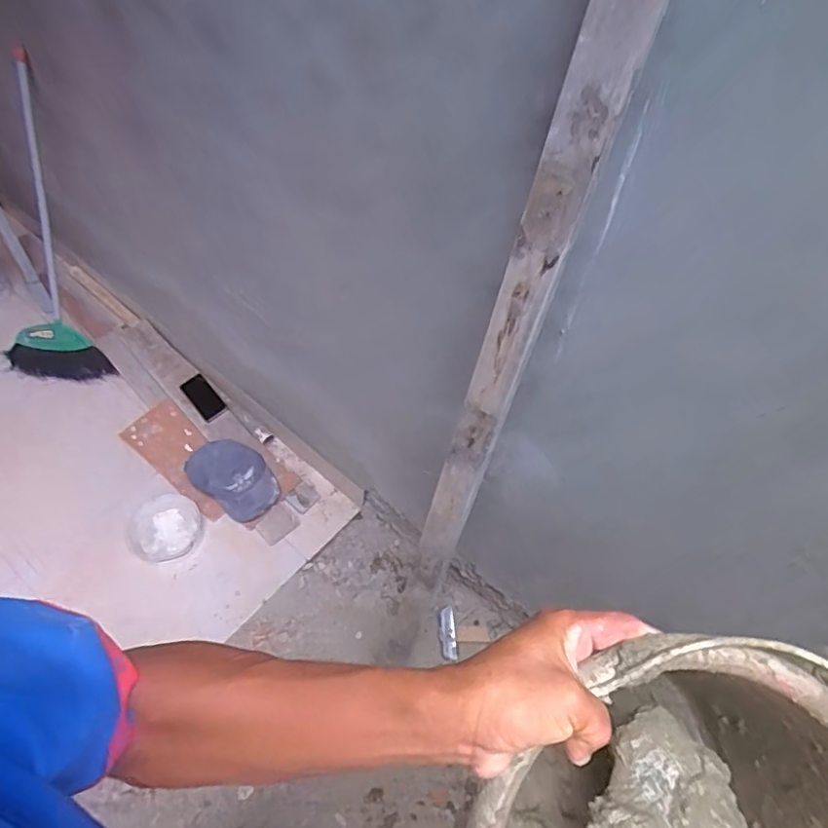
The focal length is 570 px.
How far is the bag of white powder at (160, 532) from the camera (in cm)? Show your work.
Endpoints: (128, 528), (203, 527)
Actual size ≈ 20.1 cm
Size in the image = sqrt((203 - 128)^2 + (528 - 527)^2) = 75 px
Depth = focal length * actual size / size in the image = 570 * 20.1 / 75 = 152.8 cm
